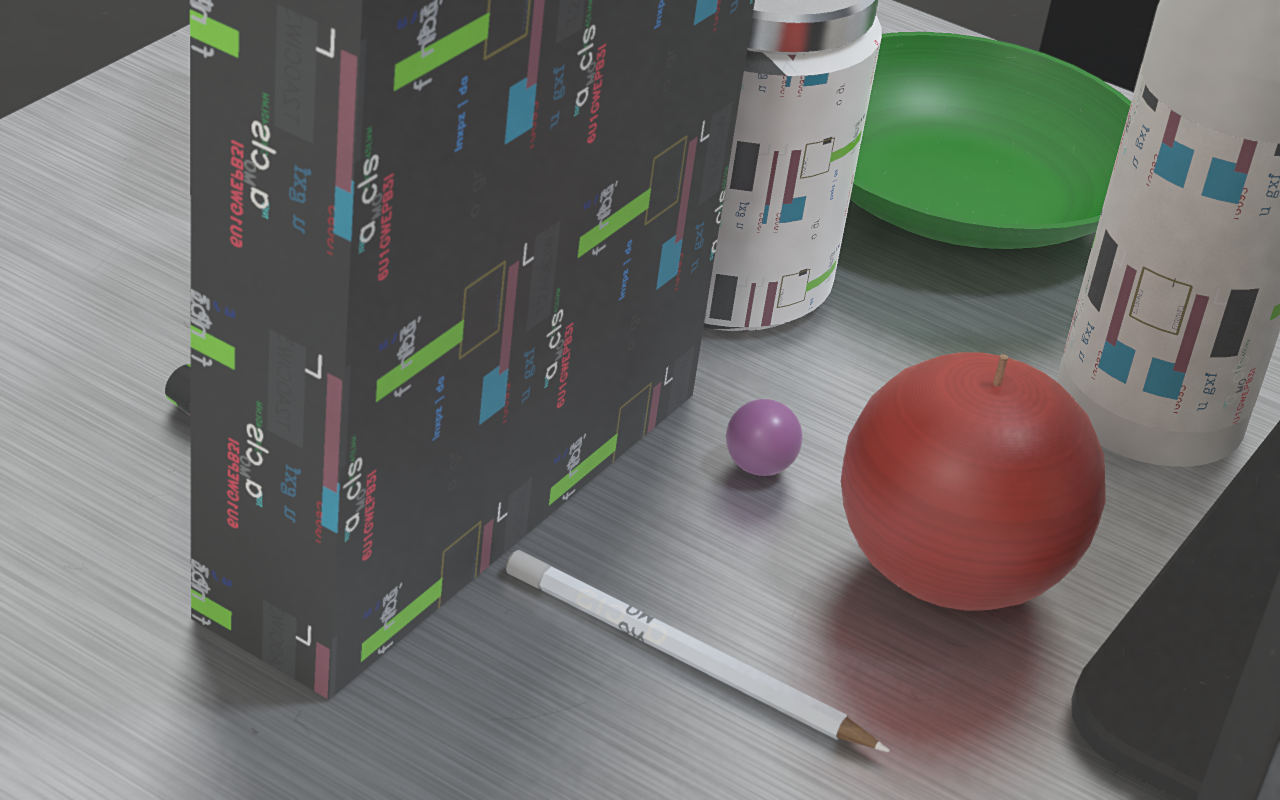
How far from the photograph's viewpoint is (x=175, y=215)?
0.868m

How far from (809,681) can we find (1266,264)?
0.688ft

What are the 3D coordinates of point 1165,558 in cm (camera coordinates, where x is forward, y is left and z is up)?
(77.2, -17.3, -5.2)

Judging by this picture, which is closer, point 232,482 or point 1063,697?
point 232,482

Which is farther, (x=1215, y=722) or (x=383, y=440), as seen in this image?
(x=1215, y=722)

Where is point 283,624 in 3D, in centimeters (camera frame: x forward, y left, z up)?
(67.0, 10.2, -6.4)

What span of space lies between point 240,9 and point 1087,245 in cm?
45.2

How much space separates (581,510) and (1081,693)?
6.67 inches

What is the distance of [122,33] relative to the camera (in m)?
2.371

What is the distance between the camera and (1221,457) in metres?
0.819

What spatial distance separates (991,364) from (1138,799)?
0.451 ft

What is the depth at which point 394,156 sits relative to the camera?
58.2cm

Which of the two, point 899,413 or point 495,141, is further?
point 899,413

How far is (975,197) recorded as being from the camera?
0.936m

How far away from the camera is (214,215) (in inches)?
23.85

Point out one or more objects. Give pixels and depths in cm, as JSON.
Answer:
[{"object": "bowl", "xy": [986, 142], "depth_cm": 97.3}]

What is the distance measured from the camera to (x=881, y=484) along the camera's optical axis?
2.314 ft

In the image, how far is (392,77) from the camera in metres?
0.566
